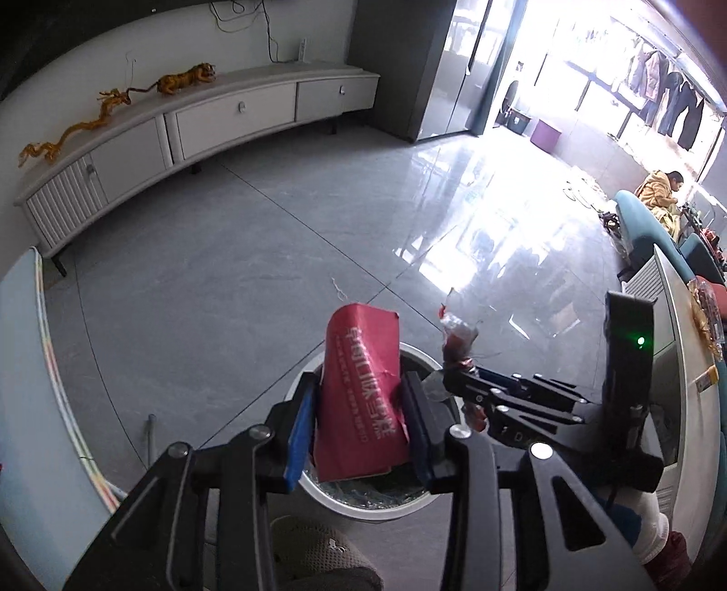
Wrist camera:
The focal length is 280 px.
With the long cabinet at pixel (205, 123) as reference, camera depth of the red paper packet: closer.
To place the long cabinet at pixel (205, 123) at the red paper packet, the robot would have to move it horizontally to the right in the image.
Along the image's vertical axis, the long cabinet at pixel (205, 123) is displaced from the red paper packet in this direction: up.
